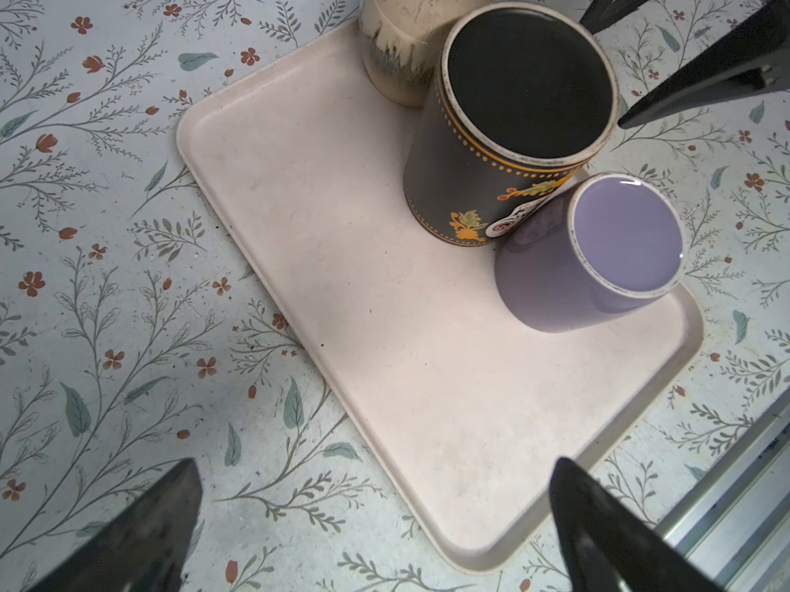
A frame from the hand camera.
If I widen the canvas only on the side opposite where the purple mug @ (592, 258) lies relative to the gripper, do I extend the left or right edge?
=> left
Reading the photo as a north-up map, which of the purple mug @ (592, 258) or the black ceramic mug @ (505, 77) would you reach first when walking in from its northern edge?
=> the black ceramic mug
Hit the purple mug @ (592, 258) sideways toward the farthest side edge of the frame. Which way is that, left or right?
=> left
